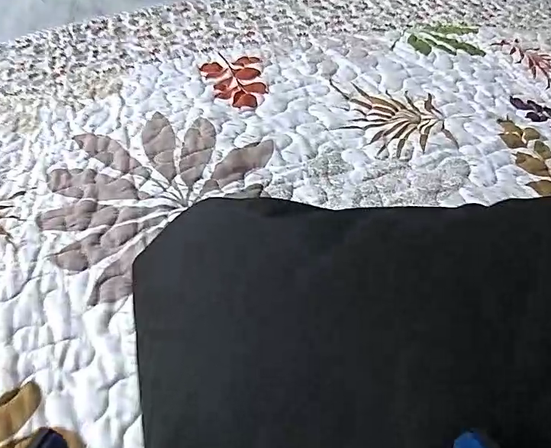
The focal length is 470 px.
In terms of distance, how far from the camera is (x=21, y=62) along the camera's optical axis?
1.513 feet

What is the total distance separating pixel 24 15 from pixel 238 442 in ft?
2.29

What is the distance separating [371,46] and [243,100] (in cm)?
16.1

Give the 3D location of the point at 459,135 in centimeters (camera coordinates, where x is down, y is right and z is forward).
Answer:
(-7.0, 13.7, 33.0)

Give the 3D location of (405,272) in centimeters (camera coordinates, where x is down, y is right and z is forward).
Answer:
(1.5, 4.3, 15.1)

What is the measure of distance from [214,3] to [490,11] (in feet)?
1.19

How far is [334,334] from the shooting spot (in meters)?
0.14

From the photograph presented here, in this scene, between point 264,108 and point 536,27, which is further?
point 536,27

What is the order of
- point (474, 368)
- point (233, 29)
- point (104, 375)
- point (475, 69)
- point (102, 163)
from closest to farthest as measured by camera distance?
point (474, 368) → point (104, 375) → point (102, 163) → point (475, 69) → point (233, 29)

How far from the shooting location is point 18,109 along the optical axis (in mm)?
393

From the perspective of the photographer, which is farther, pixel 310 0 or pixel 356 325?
pixel 310 0

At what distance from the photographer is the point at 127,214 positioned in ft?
0.95

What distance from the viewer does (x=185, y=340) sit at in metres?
0.14

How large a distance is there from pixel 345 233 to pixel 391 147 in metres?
0.18

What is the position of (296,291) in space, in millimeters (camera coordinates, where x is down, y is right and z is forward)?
(22, 7, 153)

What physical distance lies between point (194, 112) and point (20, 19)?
423 mm

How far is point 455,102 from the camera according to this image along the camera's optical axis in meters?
0.36

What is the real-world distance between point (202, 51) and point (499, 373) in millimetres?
419

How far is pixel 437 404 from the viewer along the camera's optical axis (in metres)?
0.12

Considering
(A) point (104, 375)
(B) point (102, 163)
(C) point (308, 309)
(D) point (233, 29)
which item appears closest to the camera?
(C) point (308, 309)

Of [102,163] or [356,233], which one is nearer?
[356,233]

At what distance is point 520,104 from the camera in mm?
368

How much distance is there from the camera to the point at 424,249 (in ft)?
0.51
